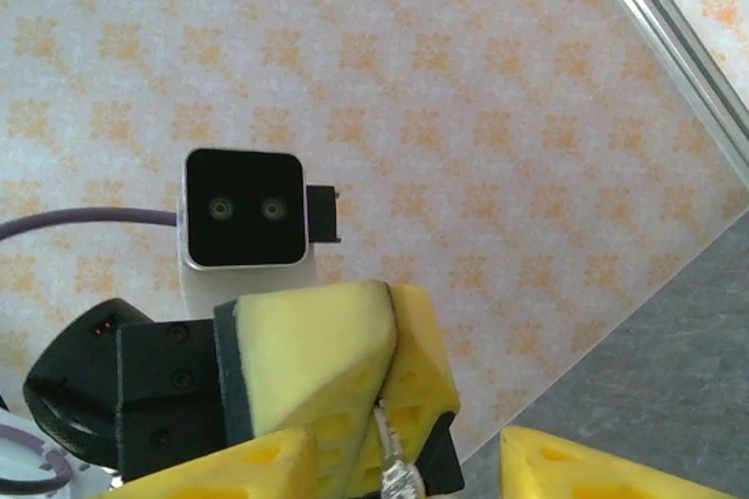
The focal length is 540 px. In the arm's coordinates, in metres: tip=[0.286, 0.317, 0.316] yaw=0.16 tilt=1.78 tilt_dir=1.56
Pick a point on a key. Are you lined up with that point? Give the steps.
Key: pixel (390, 453)
Spot straight below the gripper: below the image
Offset right in the image ≈ -0.012 m
Offset up in the image ≈ 0.021 m
Image right, in the arm's axes = (cos(yaw), sin(yaw)) = (cos(0.16), sin(0.16)) = (0.987, 0.159)
Image up, in the arm's axes = (-sin(yaw), cos(yaw)) = (-0.159, 0.987)
Move = offset right · image right + offset up · image up = -0.012 · (0.987, 0.159) + 0.021 · (-0.159, 0.987) = (-0.015, 0.019) m
New position = tip + move = (0.286, 0.317) + (-0.015, 0.019) = (0.271, 0.336) m
Distance to move = √((-0.015)² + 0.019²) = 0.024 m
Lined up (within 0.02 m)? 0.024 ≥ 0.02, so no
